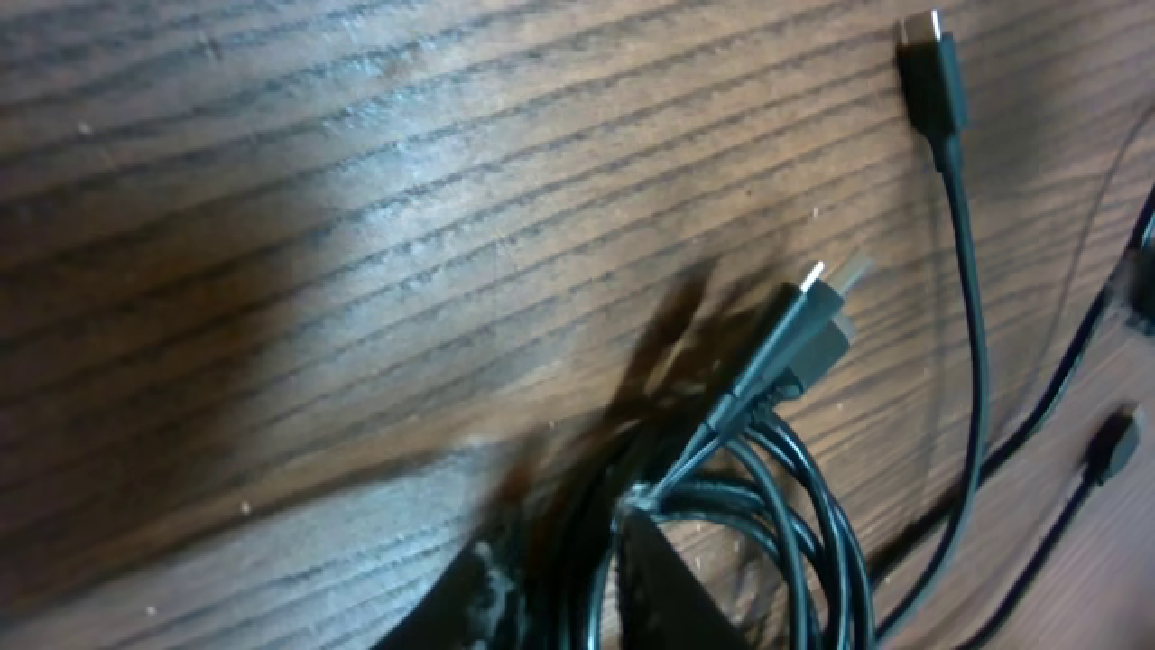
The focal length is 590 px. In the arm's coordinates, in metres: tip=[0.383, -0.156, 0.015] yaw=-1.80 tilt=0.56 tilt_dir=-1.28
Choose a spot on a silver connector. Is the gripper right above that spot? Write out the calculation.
Silver connector: pixel (921, 29)
Where the gripper would land: (515, 475)
Offset right in the image: about 0.110 m
Offset up in the image: about 0.099 m
Image right, in the arm's axes = (cos(yaw), sin(yaw)) = (cos(-1.80), sin(-1.80)) = (-0.227, -0.974)
Image up, in the arm's axes = (-sin(yaw), cos(yaw)) = (0.974, -0.227)
Move = offset right * image right + offset up * image up = 0.110 * (-0.227, -0.974) + 0.099 * (0.974, -0.227) = (0.071, -0.130) m
Goal = tip + move = (0.383, -0.156) + (0.071, -0.130) = (0.454, -0.286) m
Length of the move = sqrt(0.071^2 + (-0.130)^2) = 0.148 m
Lined up (within 0.02 m)? 0.148 >= 0.02, so no
